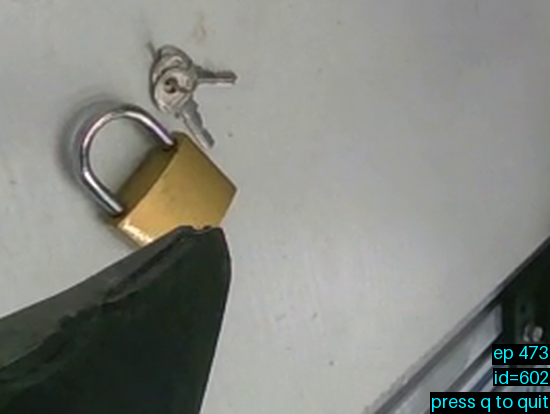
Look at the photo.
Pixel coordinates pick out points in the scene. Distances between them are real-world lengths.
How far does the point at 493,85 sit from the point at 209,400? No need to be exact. 22 centimeters
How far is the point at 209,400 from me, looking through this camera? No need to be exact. 32 centimeters
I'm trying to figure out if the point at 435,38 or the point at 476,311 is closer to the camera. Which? The point at 435,38
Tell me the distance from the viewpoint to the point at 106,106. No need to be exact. 26 centimeters
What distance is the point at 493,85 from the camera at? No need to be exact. 42 centimeters
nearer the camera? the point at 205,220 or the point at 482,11 The point at 205,220
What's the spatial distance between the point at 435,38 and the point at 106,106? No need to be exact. 17 centimeters
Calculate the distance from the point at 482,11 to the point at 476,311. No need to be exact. 17 centimeters
